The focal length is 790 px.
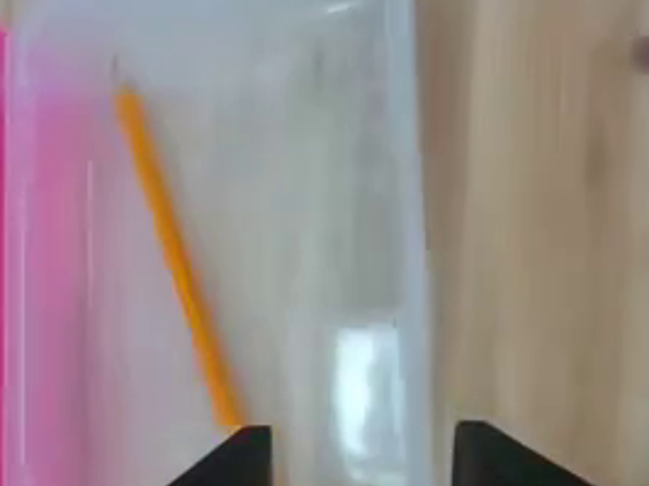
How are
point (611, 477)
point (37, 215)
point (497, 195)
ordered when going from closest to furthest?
point (611, 477)
point (497, 195)
point (37, 215)

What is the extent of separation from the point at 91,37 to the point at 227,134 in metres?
0.057

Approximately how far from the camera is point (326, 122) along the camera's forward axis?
0.823 feet

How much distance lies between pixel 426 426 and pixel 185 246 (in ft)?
0.327

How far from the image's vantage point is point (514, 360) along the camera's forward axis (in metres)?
0.217

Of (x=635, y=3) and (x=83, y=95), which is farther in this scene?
(x=83, y=95)

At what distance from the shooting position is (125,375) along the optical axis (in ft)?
0.863

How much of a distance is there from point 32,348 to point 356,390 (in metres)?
0.104

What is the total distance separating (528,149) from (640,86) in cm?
3.2

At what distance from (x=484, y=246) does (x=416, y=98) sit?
0.163ft

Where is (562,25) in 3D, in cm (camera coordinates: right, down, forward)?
(6.6, -6.0, 22.7)

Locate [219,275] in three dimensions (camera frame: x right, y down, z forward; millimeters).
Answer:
(-34, 11, 257)

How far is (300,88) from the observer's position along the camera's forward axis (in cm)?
25.6

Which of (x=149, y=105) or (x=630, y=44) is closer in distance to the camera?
(x=630, y=44)

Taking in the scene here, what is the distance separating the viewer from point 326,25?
256 mm

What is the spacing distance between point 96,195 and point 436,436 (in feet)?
0.463

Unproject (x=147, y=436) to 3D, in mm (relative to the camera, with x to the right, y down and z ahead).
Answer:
(-60, 65, 257)

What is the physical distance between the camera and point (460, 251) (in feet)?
0.750

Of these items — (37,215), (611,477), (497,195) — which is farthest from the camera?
(37,215)

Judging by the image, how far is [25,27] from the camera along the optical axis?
25.9 centimetres

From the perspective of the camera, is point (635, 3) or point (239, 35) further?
point (239, 35)

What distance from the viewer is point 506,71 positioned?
23.2 centimetres

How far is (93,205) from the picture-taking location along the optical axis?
272mm
